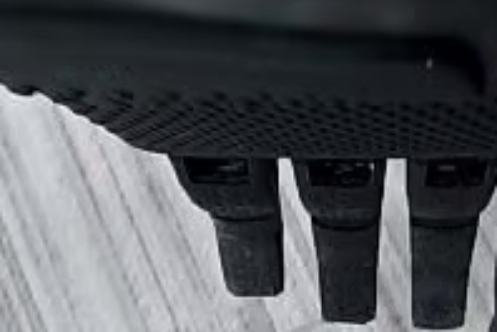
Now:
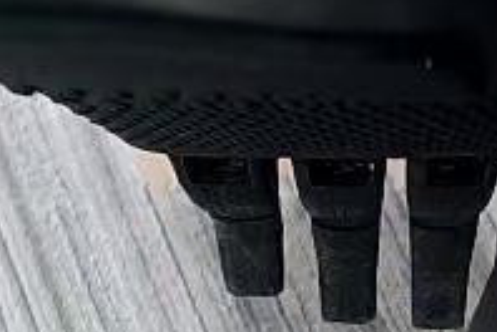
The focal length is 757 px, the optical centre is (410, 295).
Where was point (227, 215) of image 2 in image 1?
on the gripper
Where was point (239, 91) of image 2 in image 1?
on the gripper
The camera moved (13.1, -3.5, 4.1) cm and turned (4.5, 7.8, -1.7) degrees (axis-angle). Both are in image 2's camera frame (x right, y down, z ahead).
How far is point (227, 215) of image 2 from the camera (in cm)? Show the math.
Same point in image 1: it moves with the camera, so can't triangulate
Estimated depth ≈ 13.8 cm
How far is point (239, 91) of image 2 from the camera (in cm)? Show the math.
Same point in image 1: it moves with the camera, so can't triangulate
Estimated depth ≈ 6.7 cm
